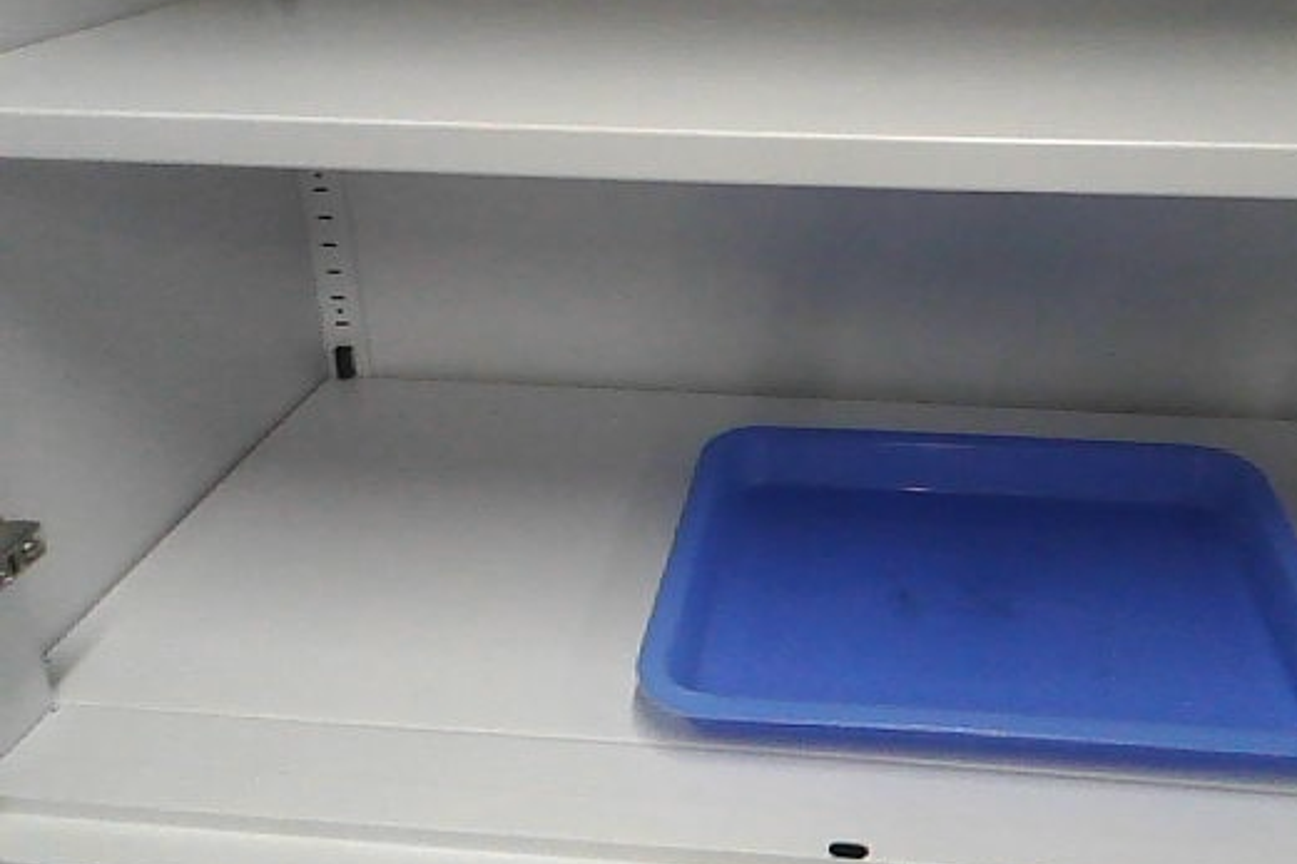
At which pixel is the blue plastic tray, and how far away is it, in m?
(1046, 588), 0.661 m
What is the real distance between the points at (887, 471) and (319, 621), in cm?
33.4
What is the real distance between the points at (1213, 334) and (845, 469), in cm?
28.8
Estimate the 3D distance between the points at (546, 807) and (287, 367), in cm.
44.4
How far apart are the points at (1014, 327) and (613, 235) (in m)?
0.287
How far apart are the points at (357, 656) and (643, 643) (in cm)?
14.3
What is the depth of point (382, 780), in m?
0.537
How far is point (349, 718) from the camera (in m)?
0.574
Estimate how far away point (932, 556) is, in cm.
68.7
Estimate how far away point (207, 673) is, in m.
0.602
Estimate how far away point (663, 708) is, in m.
0.579
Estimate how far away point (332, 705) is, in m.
0.584
